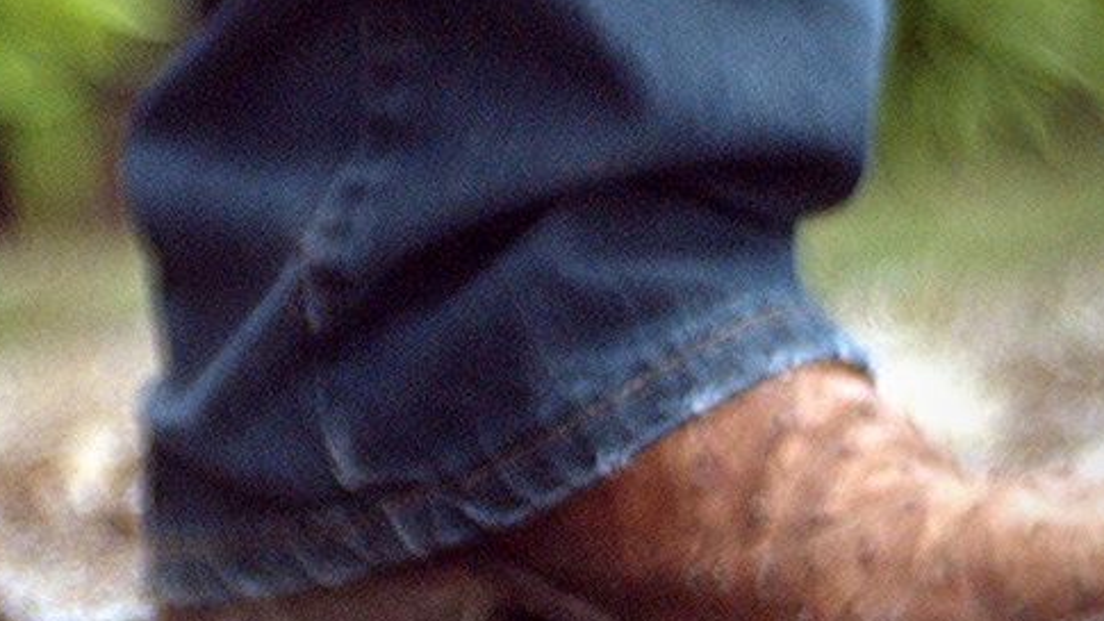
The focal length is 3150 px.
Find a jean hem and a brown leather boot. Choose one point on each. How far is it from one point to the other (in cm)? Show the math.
Jean hem: at (492, 481), depth ≈ 75.5 cm
Brown leather boot: at (827, 574), depth ≈ 74.3 cm
Difference in the image plane ≈ 8.1 cm
Depth difference = 75.5 - 74.3 = 1.2 cm
Straight-line distance = √(difference in the image plane² + depth difference²) = √(8.1² + 1.2²) = 8.2 cm
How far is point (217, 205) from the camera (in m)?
0.78
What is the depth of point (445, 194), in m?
0.73
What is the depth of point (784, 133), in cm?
73.7
